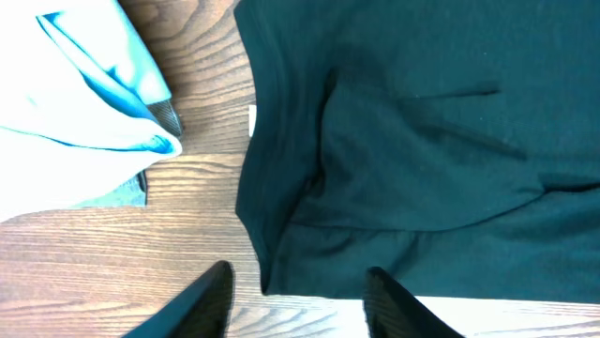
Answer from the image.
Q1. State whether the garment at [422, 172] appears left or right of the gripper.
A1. It's right for the garment at [422, 172].

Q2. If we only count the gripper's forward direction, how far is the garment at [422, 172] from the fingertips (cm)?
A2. Roughly 14.2 cm.

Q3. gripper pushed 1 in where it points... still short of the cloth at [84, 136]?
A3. yes

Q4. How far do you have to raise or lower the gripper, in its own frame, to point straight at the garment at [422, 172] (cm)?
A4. The gripper should go 3.4 cm down.

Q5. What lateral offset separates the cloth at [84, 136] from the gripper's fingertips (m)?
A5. From here, 0.118 m to the left.

